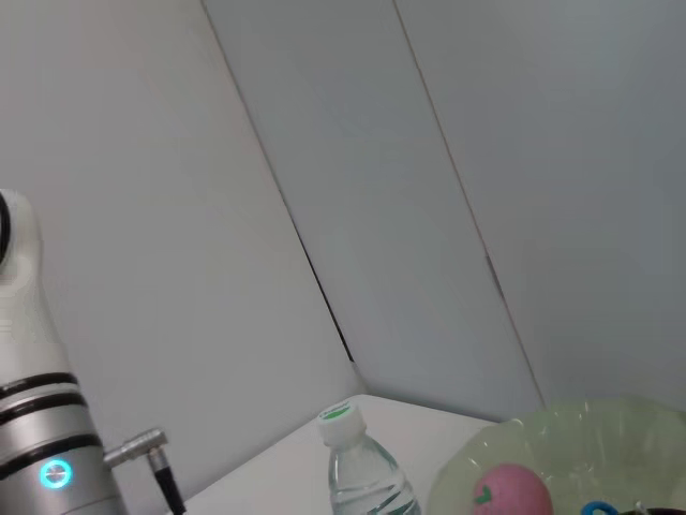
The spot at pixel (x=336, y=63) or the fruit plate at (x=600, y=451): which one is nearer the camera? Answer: fruit plate at (x=600, y=451)
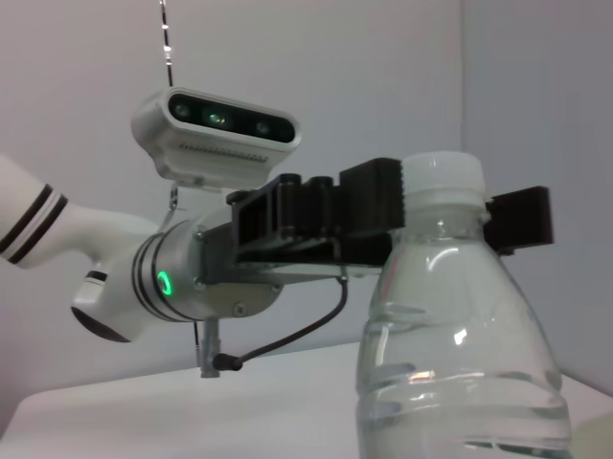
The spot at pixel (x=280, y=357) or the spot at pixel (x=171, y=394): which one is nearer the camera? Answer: spot at pixel (x=171, y=394)
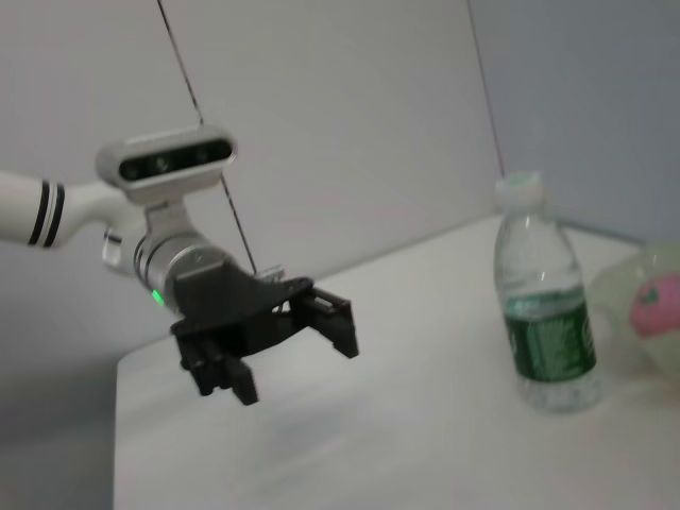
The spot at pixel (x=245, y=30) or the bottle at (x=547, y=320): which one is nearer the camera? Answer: bottle at (x=547, y=320)
